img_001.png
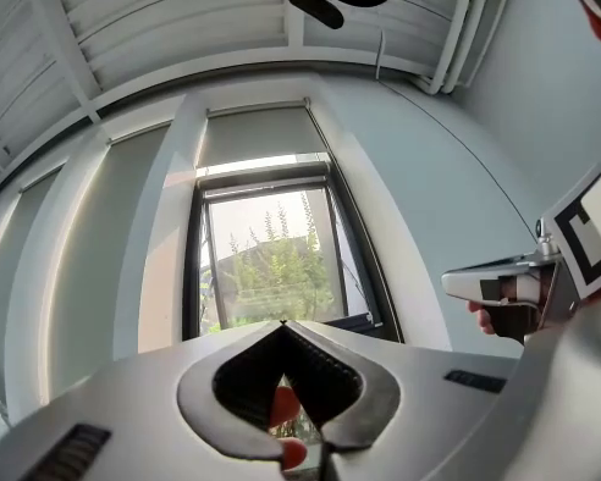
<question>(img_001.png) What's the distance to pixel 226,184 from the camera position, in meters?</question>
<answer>Estimated at 0.872 metres.</answer>
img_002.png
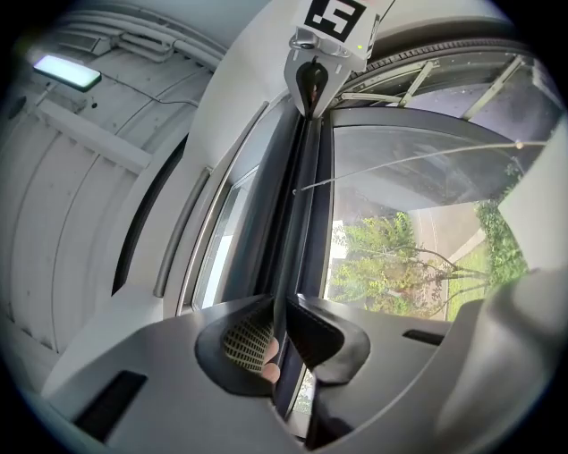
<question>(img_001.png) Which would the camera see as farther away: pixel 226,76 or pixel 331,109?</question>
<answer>Pixel 226,76 is more distant.</answer>
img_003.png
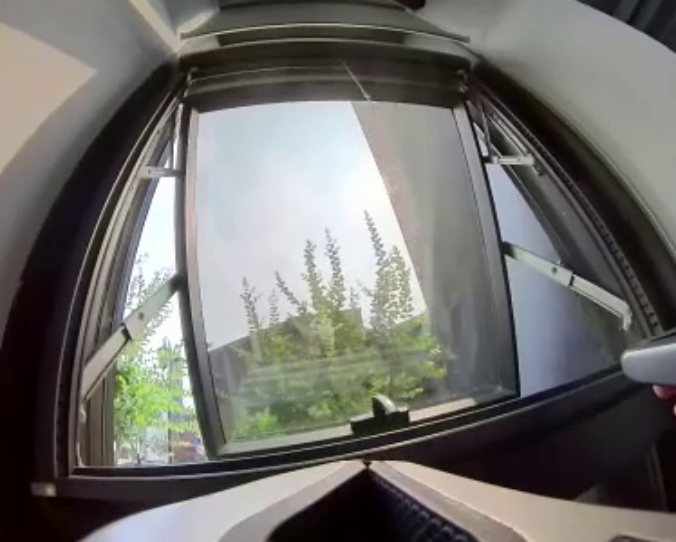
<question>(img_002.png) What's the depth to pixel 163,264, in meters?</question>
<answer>The camera is 0.479 metres from pixel 163,264.</answer>
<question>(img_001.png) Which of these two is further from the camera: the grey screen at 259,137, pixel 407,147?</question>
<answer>Looks like the grey screen at 259,137.</answer>
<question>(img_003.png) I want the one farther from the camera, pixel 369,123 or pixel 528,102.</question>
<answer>Pixel 369,123 sits farther back.</answer>
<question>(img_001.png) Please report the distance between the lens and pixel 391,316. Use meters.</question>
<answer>Roughly 0.594 metres.</answer>
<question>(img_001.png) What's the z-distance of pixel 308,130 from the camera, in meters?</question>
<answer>The depth is 1.002 metres.</answer>
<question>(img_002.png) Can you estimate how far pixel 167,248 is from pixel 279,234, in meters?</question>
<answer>About 0.648 metres.</answer>
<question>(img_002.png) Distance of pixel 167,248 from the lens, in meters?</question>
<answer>Maybe 0.505 metres.</answer>
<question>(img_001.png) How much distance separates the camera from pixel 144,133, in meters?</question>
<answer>It's 0.943 metres away.</answer>
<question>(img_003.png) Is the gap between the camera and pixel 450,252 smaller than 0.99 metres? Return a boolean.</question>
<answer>true</answer>
